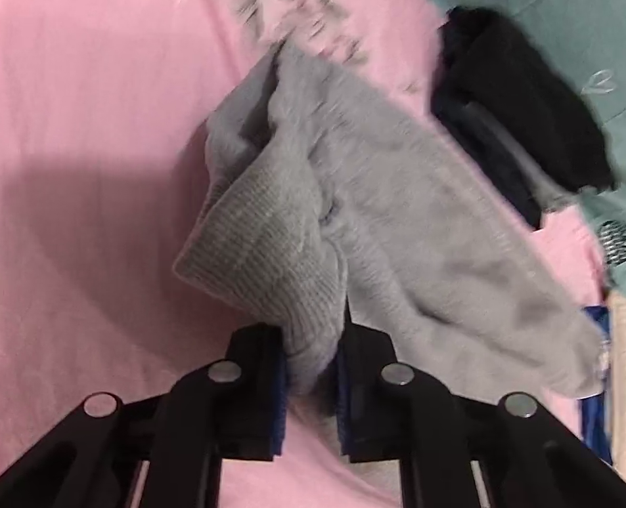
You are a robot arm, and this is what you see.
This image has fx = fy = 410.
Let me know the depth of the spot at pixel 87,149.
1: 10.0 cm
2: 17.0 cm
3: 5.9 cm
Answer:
2
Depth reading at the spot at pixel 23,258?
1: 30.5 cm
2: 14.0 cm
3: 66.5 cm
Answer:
2
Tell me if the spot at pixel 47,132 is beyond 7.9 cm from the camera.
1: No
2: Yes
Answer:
2
